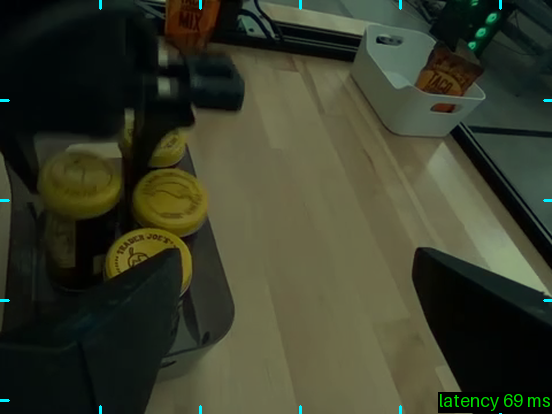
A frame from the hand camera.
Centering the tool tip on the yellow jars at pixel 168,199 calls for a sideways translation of 71 millimetres to the left.
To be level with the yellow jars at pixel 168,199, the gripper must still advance 135 millimetres.
